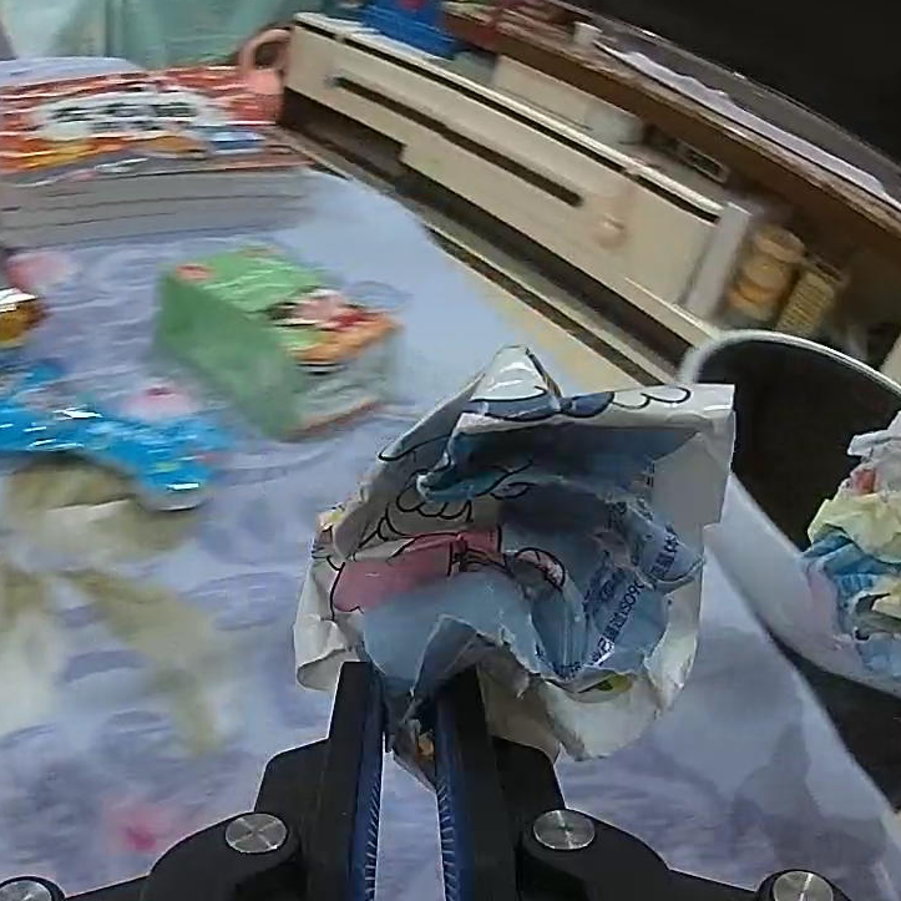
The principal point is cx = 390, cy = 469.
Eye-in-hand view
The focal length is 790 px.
Query: Find the green packet in the camera frame (x right, y down, z forward) and report its coordinates in cm.
Result: [-4.5, -5.4, 27.1]
